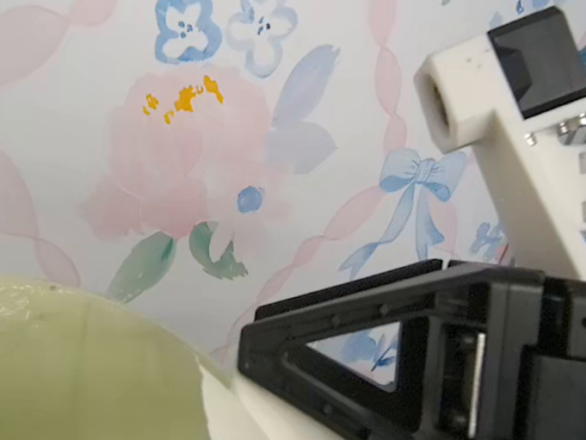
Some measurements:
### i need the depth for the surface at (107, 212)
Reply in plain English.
Estimated at 47.8 cm.

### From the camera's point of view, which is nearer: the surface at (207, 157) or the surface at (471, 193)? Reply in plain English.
The surface at (207, 157) is the nearer one.

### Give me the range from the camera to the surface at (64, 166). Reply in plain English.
Somewhere near 44.2 cm.

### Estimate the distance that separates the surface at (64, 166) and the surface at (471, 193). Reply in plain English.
Best guess: 51.9 cm.

